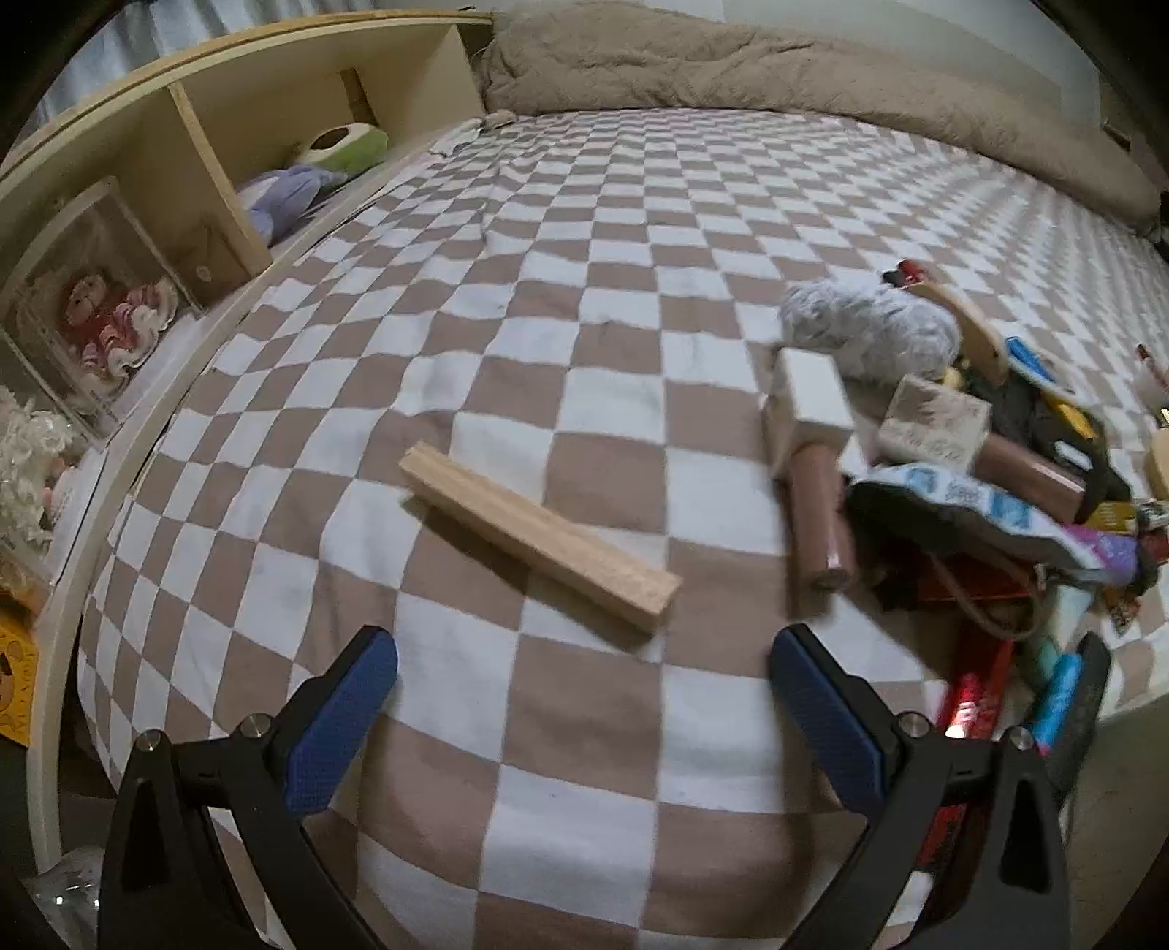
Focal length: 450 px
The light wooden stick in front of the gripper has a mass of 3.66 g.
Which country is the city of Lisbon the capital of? Portugal
open gripper how much for the wooden bar seen at column 538, row 536? I need it in cm. 1.7
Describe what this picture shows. A gripper with blue pads reaches toward a light wooden stick on a checkered cloth, with a pile of assorted small items to the right and a shelf holding a doll to the left.
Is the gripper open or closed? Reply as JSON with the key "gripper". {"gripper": "open"}
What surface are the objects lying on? They are lying on a bed covered with a brown and white checkered sheet.
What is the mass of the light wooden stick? 3.66 g
